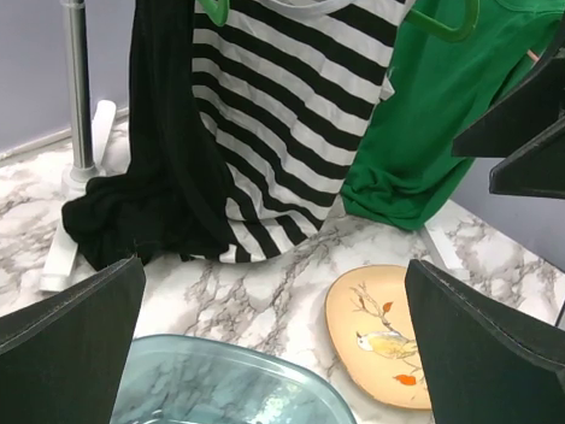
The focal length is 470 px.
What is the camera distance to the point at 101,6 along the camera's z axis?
68.0 centimetres

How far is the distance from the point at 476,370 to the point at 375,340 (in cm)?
49.7

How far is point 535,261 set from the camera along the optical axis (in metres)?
0.754

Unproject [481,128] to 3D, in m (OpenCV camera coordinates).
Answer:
(0.129, -0.054, 0.301)

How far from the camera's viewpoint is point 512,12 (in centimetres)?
48.5

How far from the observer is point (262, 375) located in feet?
1.458

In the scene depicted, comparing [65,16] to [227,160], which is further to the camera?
[227,160]

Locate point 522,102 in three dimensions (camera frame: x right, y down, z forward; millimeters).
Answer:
(152, -69, 294)

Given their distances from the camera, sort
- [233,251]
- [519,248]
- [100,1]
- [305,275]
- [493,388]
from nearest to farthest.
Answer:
[493,388]
[233,251]
[305,275]
[100,1]
[519,248]

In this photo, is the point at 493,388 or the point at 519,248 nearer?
the point at 493,388

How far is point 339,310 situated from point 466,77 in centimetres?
31.6

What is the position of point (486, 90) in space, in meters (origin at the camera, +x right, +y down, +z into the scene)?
(0.232, -0.138, 0.531)

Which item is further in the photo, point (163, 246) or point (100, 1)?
point (100, 1)

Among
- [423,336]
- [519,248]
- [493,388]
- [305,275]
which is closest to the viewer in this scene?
[493,388]

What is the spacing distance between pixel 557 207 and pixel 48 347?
847mm

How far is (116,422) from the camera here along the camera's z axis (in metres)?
0.449

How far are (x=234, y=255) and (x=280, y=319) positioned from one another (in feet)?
0.312

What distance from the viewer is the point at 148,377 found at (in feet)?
1.591

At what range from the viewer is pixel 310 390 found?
0.437m

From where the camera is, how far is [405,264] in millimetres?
685

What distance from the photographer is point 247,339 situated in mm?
544

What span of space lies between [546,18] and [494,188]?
327mm
